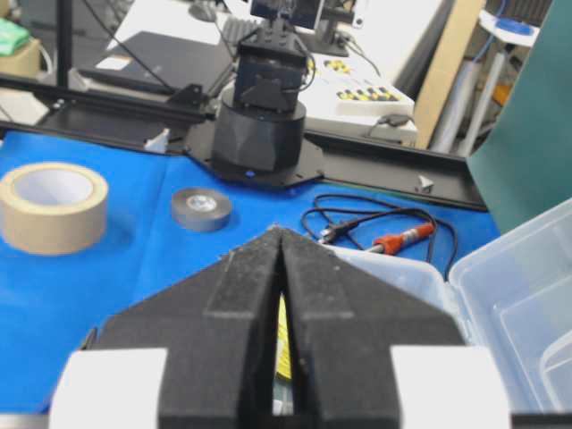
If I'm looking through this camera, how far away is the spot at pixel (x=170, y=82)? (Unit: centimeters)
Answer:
103.9 cm, roughly.
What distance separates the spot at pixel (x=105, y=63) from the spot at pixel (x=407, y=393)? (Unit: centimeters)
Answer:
I'd say 107.1 cm.
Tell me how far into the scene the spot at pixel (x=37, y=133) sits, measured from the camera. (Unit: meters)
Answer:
Somewhere near 0.784 m.
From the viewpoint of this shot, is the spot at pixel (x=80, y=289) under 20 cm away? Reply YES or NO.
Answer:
NO
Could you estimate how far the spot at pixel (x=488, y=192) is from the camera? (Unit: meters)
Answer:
About 0.849 m.
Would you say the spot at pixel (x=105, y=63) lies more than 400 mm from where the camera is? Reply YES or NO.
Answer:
YES
